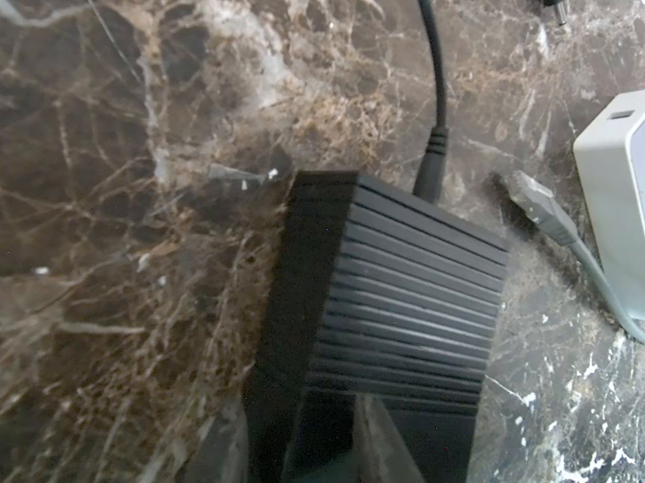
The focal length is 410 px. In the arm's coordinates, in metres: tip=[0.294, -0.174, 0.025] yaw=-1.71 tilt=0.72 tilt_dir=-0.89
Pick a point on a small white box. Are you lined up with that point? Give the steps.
Small white box: pixel (630, 148)
Going straight down, the gripper lands at: (293, 427)
Error right in the image ≈ 0.179 m
Error up in the image ≈ 0.072 m
Image right, in the arm's axes = (cos(yaw), sin(yaw)) = (cos(-1.71), sin(-1.71)) = (-0.139, -0.990)
Image up, in the arm's axes = (-sin(yaw), cos(yaw)) = (0.990, -0.139)
Move = error right × image right + error up × image up = 0.179 × (-0.139, -0.990) + 0.072 × (0.990, -0.139) = (0.046, -0.187) m
Target = tip + move = (0.294, -0.174) + (0.046, -0.187) = (0.340, -0.361) m
Length of the move = √(0.046² + (-0.187)²) = 0.193 m
Lined up (within 0.02 m)? 0.193 ≥ 0.02, so no
